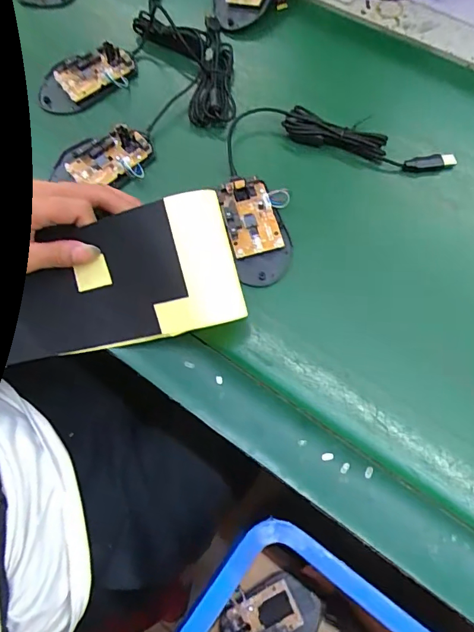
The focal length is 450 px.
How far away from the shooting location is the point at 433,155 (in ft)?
1.377

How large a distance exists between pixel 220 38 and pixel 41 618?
0.605 m

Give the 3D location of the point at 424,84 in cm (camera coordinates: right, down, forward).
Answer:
(19.5, -24.0, 46.5)

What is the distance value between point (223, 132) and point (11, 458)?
0.383 metres

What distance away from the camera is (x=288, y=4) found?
0.540 meters

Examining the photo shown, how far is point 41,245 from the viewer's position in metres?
0.360

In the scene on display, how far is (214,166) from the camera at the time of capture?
0.447 metres

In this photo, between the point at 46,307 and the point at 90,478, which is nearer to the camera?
the point at 46,307

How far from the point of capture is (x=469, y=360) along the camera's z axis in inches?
23.66

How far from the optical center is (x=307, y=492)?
33.2cm

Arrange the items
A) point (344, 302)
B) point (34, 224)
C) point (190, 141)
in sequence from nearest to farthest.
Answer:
point (34, 224)
point (190, 141)
point (344, 302)

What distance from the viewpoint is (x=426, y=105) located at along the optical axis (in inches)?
17.98

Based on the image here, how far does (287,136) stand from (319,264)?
0.606 feet

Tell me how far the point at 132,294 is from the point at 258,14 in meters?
0.372

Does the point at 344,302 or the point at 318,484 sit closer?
the point at 318,484

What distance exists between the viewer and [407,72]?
47.4 centimetres

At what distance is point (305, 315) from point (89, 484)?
1.202 feet

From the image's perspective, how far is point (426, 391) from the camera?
658mm

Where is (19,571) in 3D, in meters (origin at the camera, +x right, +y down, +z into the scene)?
(-0.191, 0.225, 0.393)

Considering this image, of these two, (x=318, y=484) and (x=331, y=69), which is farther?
(x=331, y=69)

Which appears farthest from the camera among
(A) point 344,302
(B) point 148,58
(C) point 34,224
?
(A) point 344,302

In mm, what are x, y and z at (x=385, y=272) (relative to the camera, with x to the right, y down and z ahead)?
(186, -54, 560)

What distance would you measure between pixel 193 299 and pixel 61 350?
0.475 ft
